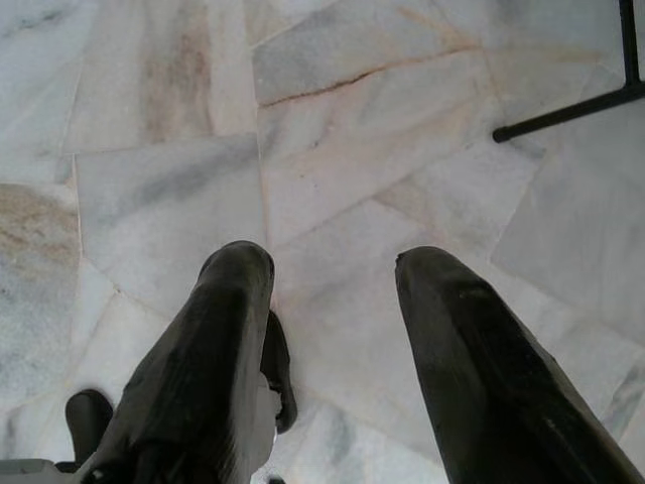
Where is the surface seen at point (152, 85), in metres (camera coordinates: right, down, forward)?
(-0.282, -0.258, 0.681)

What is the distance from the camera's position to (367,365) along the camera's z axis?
0.648 metres

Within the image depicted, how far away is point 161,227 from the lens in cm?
66.6

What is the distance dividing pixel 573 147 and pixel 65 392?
927 mm

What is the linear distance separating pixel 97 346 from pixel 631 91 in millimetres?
835

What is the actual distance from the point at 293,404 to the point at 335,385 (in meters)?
0.072

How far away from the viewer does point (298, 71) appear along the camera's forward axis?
2.229 feet

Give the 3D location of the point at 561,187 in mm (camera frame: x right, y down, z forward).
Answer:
(400, -86, 671)

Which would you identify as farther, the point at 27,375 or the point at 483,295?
the point at 27,375

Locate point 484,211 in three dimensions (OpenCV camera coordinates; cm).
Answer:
(26.8, -4.6, 66.6)

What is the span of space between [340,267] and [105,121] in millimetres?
461

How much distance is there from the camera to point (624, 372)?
65.4 cm

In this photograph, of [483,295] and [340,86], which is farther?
[340,86]

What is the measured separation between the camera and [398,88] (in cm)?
67.8

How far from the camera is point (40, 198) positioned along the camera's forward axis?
2.202ft

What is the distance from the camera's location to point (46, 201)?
0.671 metres

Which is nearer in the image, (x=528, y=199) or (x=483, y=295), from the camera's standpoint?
(x=483, y=295)

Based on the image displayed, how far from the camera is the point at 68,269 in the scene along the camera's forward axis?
2.178 feet

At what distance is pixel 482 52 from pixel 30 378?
91.8cm

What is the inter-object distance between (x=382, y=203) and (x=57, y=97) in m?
0.571

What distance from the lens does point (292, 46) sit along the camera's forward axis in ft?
2.237
